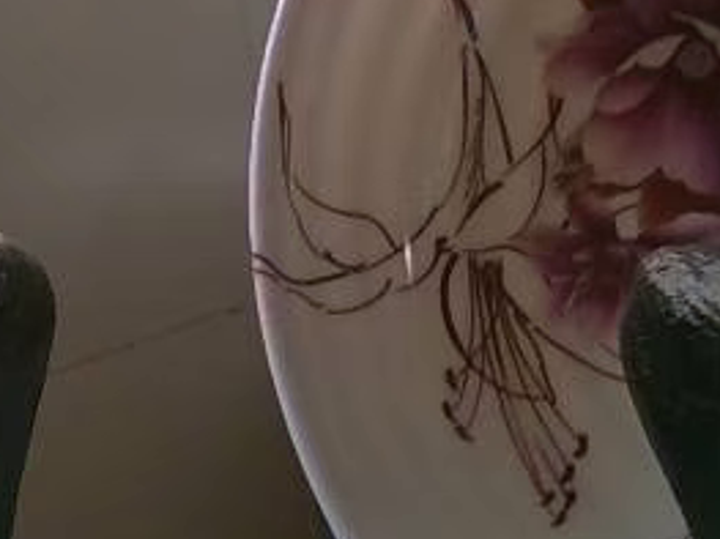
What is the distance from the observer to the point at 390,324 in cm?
18.5

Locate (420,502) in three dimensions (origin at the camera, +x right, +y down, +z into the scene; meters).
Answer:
(0.009, 0.036, 0.177)

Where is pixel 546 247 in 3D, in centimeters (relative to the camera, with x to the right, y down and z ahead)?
(3.1, -0.4, 19.0)

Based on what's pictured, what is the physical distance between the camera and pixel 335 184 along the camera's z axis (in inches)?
7.24

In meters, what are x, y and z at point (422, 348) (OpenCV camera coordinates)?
(0.010, 0.013, 0.186)

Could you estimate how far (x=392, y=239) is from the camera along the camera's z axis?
188 mm

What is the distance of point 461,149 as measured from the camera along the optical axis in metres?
0.191

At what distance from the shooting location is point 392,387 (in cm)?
18.3

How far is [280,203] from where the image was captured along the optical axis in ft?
0.588

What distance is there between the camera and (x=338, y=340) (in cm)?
18.0

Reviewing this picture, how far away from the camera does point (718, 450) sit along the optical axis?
0.295 feet

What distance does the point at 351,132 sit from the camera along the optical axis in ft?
0.608
